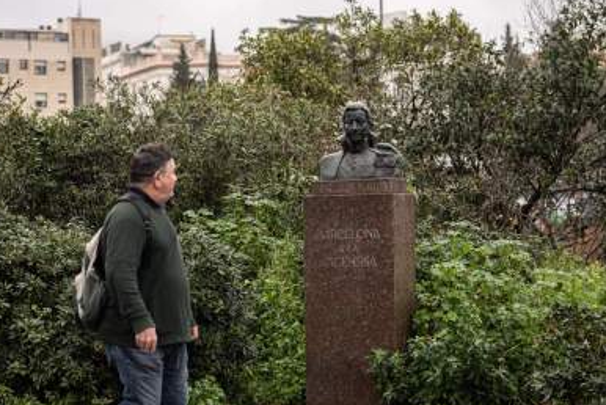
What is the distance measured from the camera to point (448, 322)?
36.7 ft

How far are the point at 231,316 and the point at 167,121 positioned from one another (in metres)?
8.34

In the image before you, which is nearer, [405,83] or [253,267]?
[253,267]

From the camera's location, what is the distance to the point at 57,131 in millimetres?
18445

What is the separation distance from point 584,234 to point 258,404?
11.0m

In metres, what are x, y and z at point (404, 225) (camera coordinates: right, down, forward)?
(0.79, 0.18, 11.44)

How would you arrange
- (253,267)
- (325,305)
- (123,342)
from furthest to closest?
(253,267) → (325,305) → (123,342)

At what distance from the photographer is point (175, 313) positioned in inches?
321

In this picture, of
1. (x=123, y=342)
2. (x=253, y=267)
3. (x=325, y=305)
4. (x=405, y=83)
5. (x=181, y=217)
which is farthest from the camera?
(x=405, y=83)

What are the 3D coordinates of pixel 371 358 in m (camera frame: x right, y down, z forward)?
(0.52, 1.19, 11.22)

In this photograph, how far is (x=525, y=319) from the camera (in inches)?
428

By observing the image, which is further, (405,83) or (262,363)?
(405,83)

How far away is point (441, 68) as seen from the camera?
21488 millimetres

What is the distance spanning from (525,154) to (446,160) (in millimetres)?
1075

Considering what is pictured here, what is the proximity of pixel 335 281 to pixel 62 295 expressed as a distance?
2.16 metres

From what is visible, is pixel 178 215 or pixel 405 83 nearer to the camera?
pixel 178 215

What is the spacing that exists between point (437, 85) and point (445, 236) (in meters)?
6.51

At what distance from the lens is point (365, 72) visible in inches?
1217

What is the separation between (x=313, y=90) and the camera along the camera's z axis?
45.4 m

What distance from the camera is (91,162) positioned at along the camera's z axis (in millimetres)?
18489

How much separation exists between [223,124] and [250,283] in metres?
5.84

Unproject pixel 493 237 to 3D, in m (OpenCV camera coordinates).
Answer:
(2.10, 0.39, 16.21)

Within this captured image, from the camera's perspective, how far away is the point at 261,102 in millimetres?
24834
